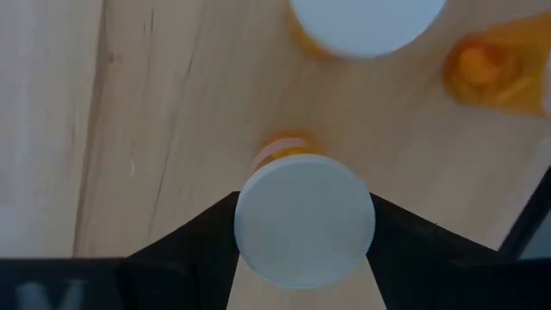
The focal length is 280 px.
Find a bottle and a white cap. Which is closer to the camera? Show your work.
Bottle: at (498, 61), depth ≈ 12.4 cm
White cap: at (305, 212), depth ≈ 8.6 cm
Compare the depths: 8.6 < 12.4
Closer: white cap
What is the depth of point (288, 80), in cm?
14.8
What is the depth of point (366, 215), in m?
0.086
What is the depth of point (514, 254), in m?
0.230
